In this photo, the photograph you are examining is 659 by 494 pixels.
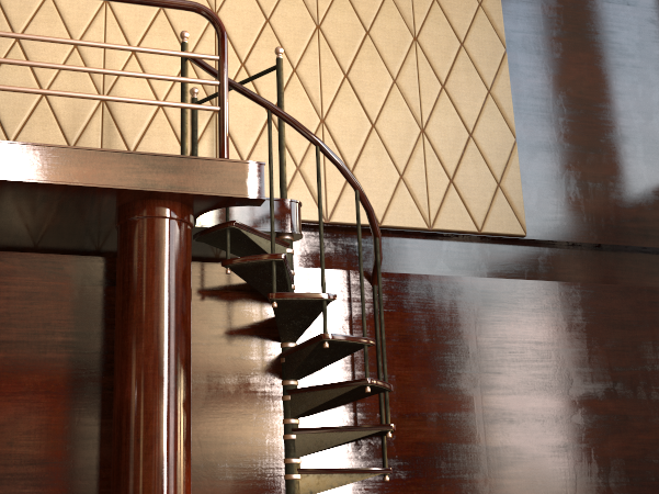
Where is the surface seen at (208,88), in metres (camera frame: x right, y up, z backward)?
(-0.65, 0.86, -5.20)

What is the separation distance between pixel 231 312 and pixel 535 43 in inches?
114

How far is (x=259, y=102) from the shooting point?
423cm

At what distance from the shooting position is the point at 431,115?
5.63 m

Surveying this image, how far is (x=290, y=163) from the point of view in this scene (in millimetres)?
5234

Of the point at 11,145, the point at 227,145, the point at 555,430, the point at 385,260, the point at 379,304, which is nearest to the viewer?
the point at 11,145

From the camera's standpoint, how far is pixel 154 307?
3.79 m

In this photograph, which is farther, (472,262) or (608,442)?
(472,262)

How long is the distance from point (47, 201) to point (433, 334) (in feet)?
6.16

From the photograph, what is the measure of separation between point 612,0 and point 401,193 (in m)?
2.16

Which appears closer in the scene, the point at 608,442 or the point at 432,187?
the point at 608,442

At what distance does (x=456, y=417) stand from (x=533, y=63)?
8.24 ft

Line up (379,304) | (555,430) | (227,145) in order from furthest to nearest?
1. (555,430)
2. (379,304)
3. (227,145)

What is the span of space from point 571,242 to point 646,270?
547mm

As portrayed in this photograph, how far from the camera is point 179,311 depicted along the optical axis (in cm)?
385

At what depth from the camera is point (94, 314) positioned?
4.09 m

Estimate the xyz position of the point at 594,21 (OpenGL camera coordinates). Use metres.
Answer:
(1.68, 1.43, -6.28)

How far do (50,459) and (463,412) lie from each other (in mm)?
1860

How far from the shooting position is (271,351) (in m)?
4.31

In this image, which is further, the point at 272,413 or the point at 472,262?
the point at 472,262

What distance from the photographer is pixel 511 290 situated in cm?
481

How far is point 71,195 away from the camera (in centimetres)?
383

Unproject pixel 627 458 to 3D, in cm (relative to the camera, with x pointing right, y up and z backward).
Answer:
(141, -100, -476)
